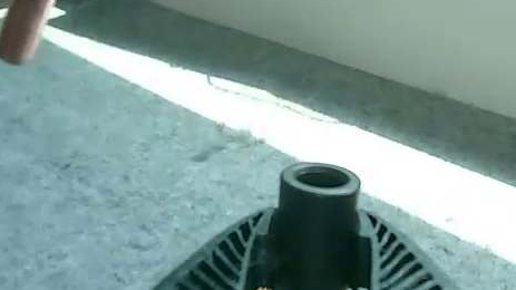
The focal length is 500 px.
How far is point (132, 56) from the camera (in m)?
0.540
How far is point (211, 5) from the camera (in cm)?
63.9
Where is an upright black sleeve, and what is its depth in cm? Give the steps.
Position in the image: (317, 231)
Endpoints: (270, 246), (359, 246)
Apparent span = 359 − 270 = 89 px
Actual span ≈ 2.0 cm
Depth = focal length × actual span ÷ apparent span = 500 × 2.0 ÷ 89 = 11.2 cm
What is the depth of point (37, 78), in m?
0.481
